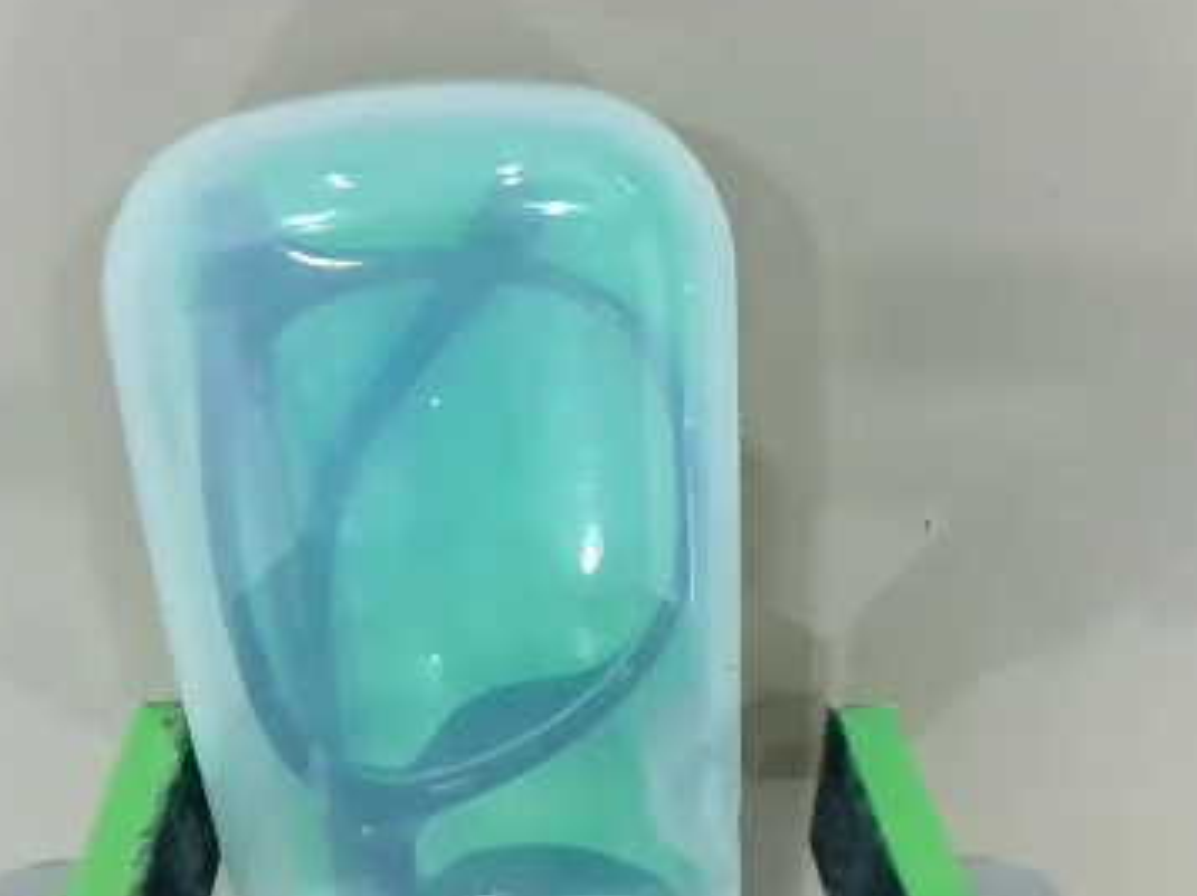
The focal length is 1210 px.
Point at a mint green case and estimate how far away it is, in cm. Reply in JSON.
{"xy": [420, 320], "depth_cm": 11.9}
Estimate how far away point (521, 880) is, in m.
0.14
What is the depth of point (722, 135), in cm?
13.1
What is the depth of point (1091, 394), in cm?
14.3
